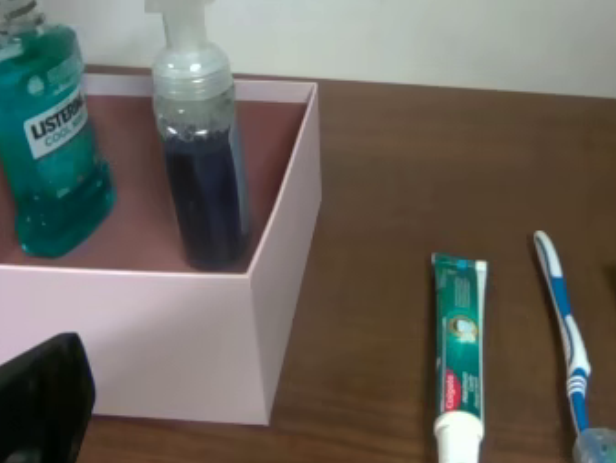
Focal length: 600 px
Q1. Loading items starting from the right side of the image, is the teal Listerine mouthwash bottle at pixel x=21, y=75 loaded after or before the toothpaste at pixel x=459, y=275?
A1. after

Q2. If the toothpaste were knocked directly away from the teal Listerine mouthwash bottle at pixel x=21, y=75, would it slide toward the left or right edge of the picture?
A2. right

Q3. If objects in the photo were listed from top to bottom, which of the toothpaste or the teal Listerine mouthwash bottle at pixel x=21, y=75 would come later?
A3. the toothpaste

